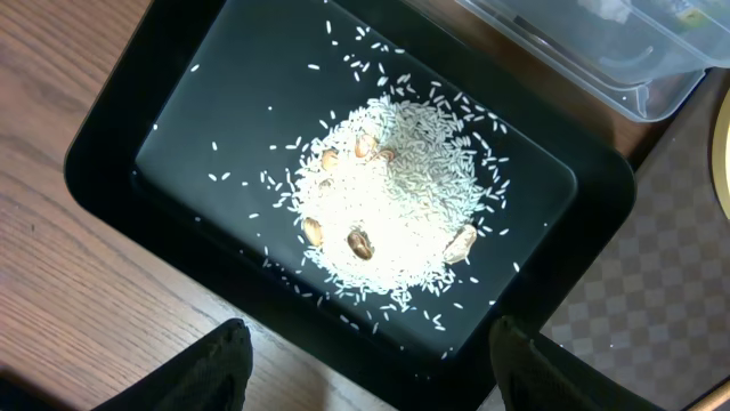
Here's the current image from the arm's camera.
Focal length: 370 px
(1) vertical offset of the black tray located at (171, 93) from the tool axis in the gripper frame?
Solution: Move the gripper 3.4 cm up.
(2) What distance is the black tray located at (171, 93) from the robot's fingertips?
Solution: Close to 21.0 cm.
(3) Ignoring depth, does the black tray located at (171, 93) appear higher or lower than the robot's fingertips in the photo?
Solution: In the photo, the black tray located at (171, 93) appears higher than the robot's fingertips.
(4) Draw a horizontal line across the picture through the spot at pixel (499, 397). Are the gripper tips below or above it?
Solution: In the picture, the gripper tips are above the spot at pixel (499, 397).
